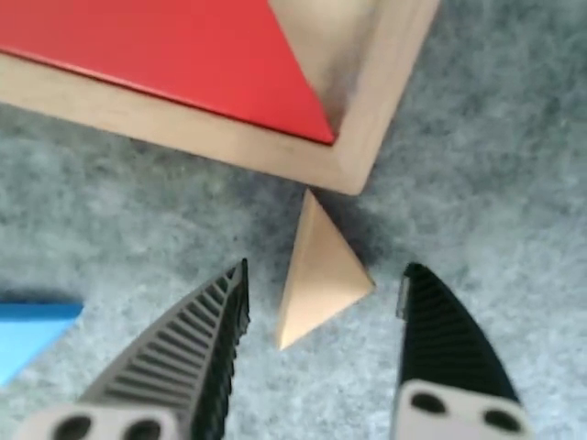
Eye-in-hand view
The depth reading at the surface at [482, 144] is 11.4 centimeters.
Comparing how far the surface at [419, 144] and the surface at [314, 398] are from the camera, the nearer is the surface at [419, 144].
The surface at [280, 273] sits 13.1 centimeters from the camera.
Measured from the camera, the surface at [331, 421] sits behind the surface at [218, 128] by 6.0 centimeters.
